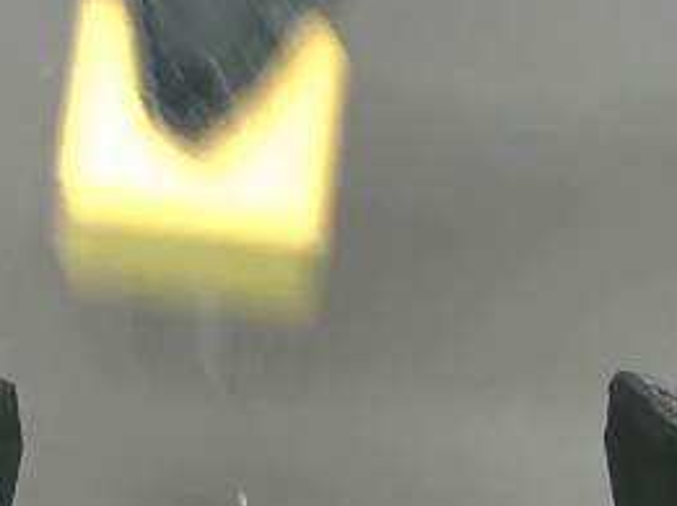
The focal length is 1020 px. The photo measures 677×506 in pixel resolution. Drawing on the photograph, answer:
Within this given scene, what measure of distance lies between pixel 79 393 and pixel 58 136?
0.112 meters

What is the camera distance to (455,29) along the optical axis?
0.416 metres

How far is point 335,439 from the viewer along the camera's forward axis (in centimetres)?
35.5

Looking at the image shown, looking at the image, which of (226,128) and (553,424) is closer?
(226,128)

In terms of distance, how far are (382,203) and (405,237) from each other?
17 millimetres

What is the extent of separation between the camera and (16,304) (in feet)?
1.281

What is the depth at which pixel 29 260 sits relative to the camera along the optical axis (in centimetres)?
39.7

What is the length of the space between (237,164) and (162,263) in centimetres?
2.2

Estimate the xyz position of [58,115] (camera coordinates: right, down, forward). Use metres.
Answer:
(-0.118, -0.058, 0.423)

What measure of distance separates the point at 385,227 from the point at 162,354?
9.6cm

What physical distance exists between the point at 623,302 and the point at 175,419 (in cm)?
16.6

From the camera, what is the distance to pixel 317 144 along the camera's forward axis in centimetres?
16.0

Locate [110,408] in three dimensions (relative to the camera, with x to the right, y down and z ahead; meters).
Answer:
(-0.084, 0.057, 0.369)

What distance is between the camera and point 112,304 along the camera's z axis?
38.5 cm

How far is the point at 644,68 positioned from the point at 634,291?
0.306ft

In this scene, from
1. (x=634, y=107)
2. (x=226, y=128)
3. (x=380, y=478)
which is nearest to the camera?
(x=226, y=128)

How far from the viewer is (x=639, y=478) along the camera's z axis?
13.5 cm

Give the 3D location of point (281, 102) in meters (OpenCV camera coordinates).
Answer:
(-0.009, -0.023, 0.159)

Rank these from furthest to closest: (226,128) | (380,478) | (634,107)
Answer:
(634,107) > (380,478) > (226,128)

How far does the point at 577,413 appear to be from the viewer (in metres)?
0.350

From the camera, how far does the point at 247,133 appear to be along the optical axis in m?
0.158

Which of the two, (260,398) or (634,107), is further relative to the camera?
(634,107)
